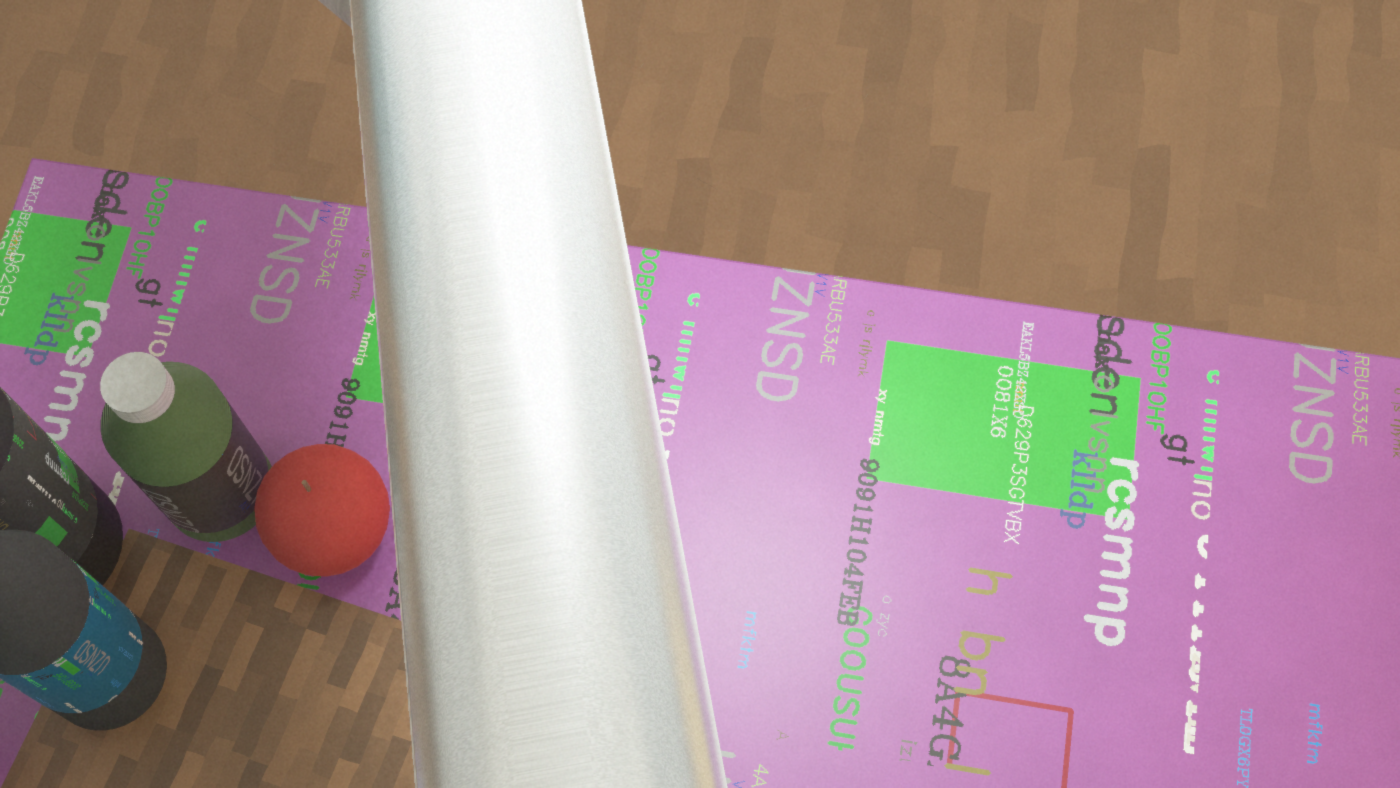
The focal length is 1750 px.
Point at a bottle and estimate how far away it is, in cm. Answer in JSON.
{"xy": [182, 445], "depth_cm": 81.9}
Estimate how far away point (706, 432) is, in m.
0.934
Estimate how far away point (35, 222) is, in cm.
99.3
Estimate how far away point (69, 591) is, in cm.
76.1
